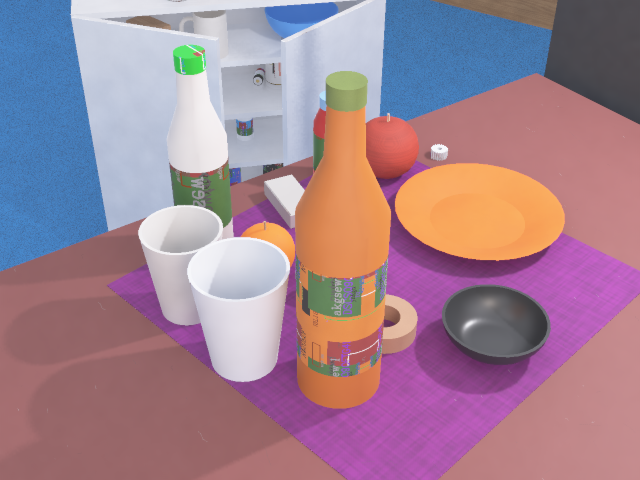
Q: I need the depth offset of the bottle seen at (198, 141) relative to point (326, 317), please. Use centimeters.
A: 13.8 centimeters, approximately.
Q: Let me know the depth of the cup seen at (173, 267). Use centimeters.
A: Its depth is about 79.8 centimeters.
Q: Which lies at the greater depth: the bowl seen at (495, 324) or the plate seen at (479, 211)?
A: The farther one is the plate.
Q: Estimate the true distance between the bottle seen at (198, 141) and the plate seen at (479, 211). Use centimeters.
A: Just about 34.8 centimeters.
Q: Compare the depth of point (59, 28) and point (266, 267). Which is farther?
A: Point (59, 28) lies farther out.
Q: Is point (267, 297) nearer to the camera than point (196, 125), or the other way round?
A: I'd say point (267, 297).
